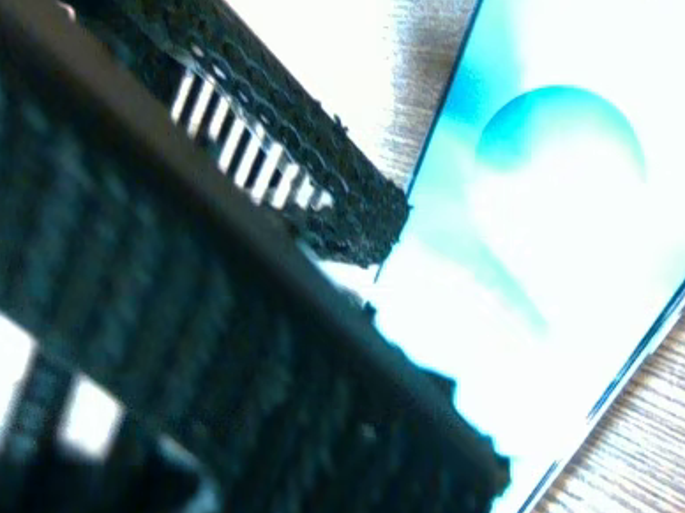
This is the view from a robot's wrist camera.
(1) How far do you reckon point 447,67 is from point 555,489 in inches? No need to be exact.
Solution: Approx. 4 inches
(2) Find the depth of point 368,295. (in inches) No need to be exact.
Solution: Approx. 6 inches
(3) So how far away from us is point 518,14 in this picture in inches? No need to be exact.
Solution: Approx. 5 inches
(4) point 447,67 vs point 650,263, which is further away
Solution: Point 447,67
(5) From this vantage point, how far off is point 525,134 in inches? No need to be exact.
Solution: Approx. 5 inches
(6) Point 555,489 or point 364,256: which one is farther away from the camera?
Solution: Point 555,489
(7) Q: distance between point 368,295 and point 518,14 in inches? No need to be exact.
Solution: Approx. 3 inches
